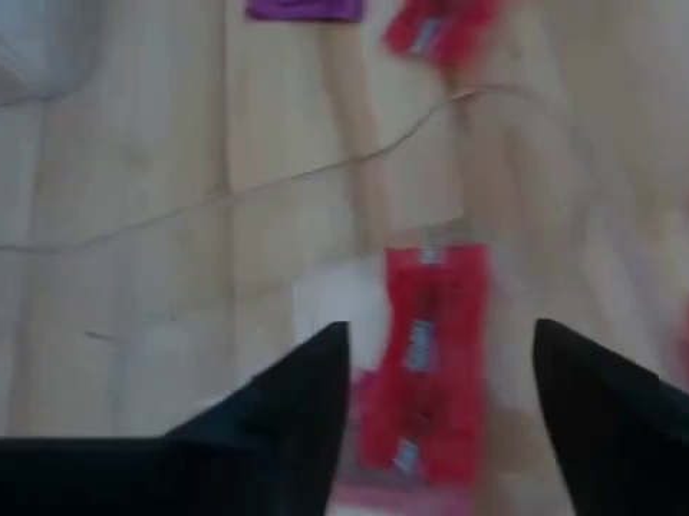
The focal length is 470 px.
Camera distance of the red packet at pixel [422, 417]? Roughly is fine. 21 centimeters.
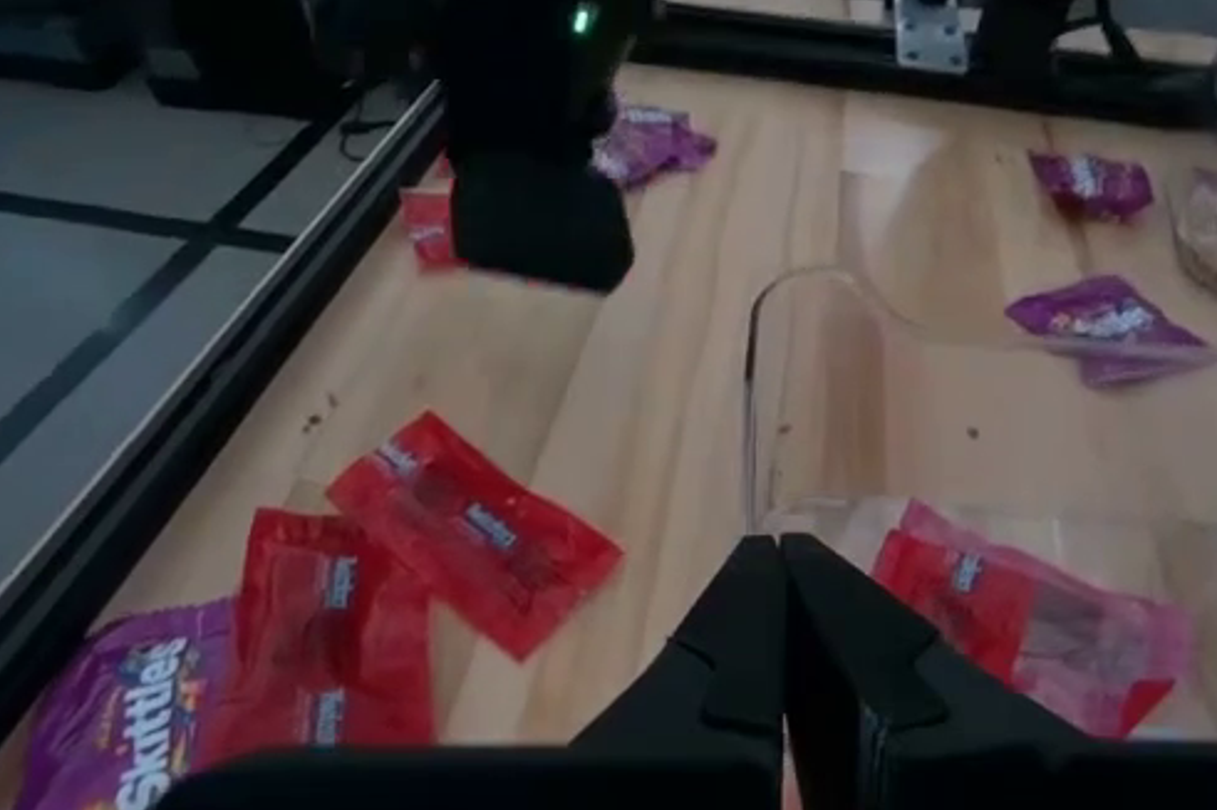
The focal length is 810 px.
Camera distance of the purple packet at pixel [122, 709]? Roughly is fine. 24 centimeters.
